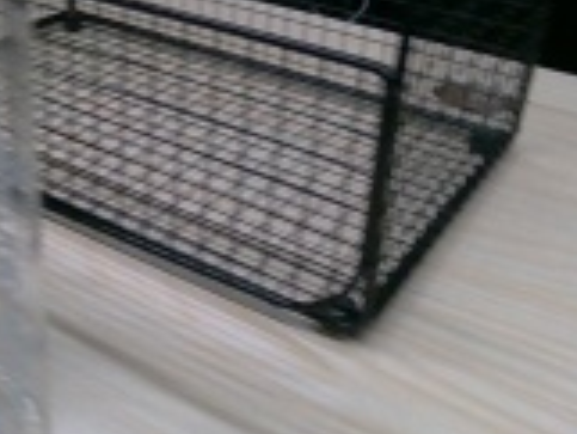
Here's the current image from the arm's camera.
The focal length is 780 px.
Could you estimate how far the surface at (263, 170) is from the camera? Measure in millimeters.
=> 388 millimeters.
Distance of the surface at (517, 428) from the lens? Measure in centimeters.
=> 26.6 centimeters.
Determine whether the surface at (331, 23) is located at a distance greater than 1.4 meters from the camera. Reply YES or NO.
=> NO.
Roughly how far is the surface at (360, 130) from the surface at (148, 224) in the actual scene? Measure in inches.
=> 5.9 inches.
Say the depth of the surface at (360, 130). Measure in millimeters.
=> 433 millimeters.
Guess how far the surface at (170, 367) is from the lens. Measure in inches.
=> 10.5 inches.
